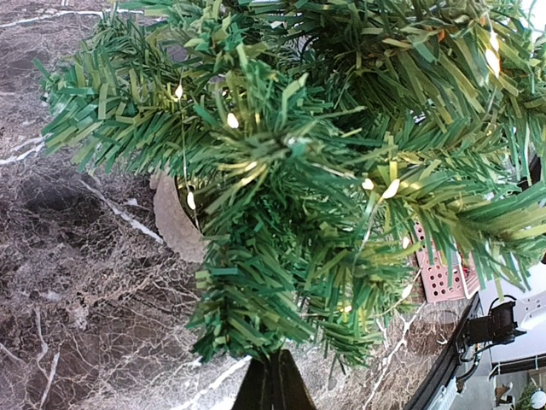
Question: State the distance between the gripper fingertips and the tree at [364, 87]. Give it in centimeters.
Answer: 9.6 cm

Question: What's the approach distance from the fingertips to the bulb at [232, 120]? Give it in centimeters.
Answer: 1.0 cm

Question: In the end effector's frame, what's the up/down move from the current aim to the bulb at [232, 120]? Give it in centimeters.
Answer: Up by 7.8 cm

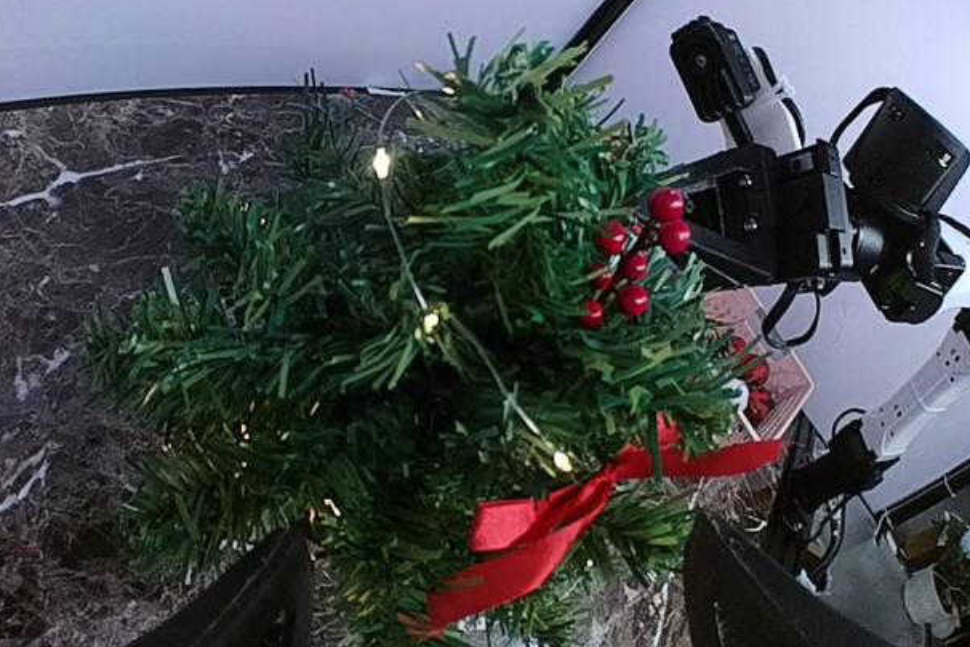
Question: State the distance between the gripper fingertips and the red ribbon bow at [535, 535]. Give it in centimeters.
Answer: 4.1 cm

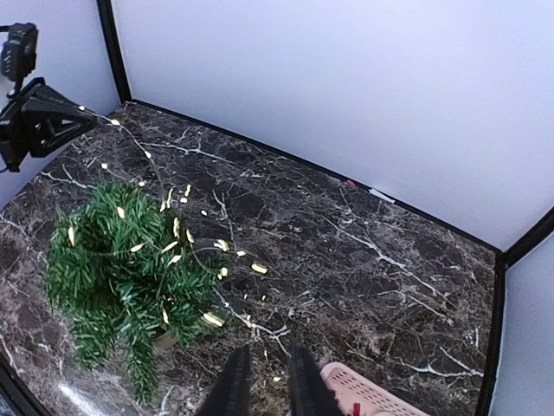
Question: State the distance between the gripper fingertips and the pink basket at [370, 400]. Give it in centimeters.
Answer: 4.2 cm

